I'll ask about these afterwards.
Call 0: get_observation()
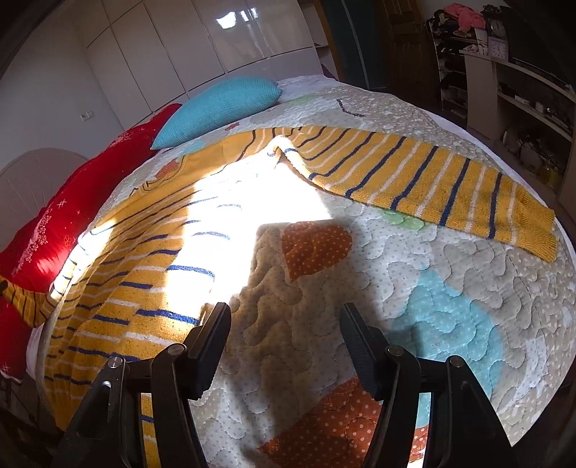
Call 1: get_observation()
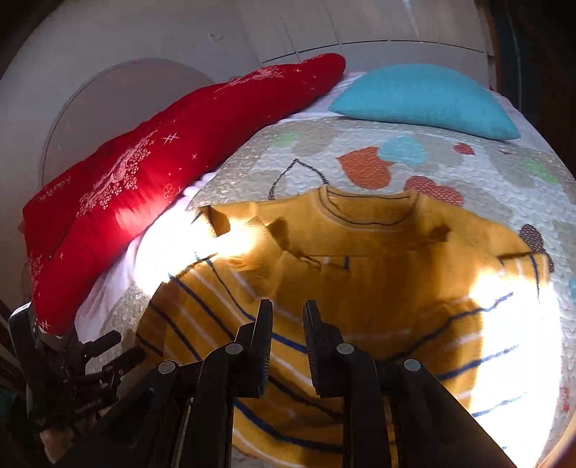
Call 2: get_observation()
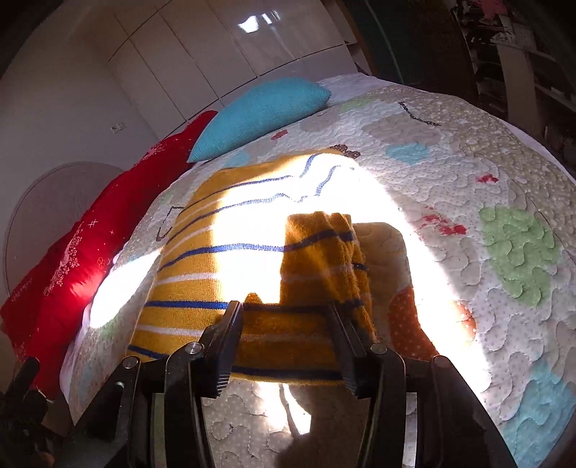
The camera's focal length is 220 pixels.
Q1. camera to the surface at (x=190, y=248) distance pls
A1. ~0.170 m

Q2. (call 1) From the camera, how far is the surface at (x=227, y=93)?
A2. ~0.479 m

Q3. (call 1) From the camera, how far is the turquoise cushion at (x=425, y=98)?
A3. ~0.283 m

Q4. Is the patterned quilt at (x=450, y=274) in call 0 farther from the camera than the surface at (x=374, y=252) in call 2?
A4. no

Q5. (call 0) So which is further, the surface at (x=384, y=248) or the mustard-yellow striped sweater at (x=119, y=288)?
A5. the mustard-yellow striped sweater at (x=119, y=288)

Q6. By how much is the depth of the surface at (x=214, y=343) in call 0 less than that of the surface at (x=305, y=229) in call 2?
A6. 0.049 m

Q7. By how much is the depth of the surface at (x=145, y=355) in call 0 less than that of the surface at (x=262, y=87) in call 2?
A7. 0.369 m

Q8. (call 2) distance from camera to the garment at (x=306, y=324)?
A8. ~0.116 m

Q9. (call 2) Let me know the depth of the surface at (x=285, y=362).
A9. ~0.109 m

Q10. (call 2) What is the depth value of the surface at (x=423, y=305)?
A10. ~0.112 m

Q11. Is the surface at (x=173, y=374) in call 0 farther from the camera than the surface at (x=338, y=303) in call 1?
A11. no

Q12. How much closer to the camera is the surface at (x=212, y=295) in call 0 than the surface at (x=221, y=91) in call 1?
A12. 0.322 m

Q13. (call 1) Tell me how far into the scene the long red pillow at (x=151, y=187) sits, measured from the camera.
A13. ~0.400 m

